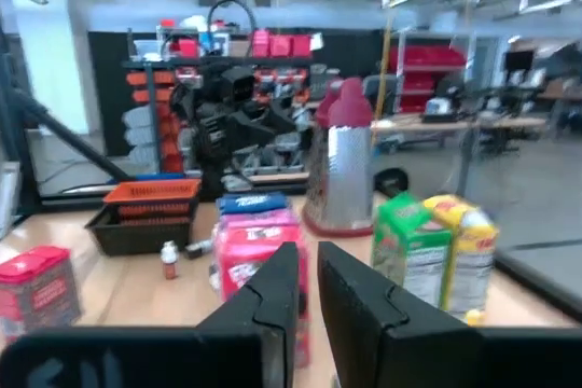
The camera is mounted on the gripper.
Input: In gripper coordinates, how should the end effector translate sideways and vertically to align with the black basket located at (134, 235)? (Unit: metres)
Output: left by 0.21 metres, down by 0.17 metres
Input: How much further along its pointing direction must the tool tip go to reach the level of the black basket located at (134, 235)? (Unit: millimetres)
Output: approximately 352 millimetres
